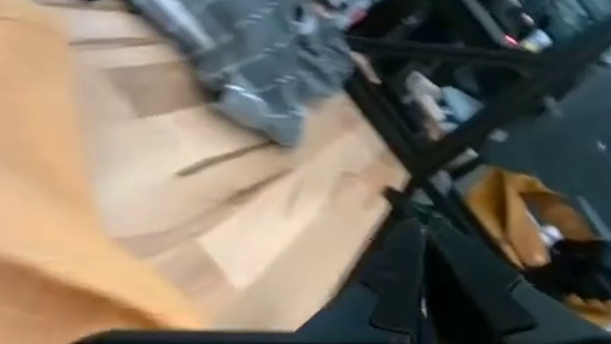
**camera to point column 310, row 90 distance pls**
0.560 metres or so.

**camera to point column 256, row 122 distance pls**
0.410 metres or so.

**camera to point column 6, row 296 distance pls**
0.214 metres or so.

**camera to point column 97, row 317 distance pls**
0.236 metres or so.

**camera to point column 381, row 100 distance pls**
0.671 metres or so.

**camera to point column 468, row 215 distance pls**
0.675 metres or so.

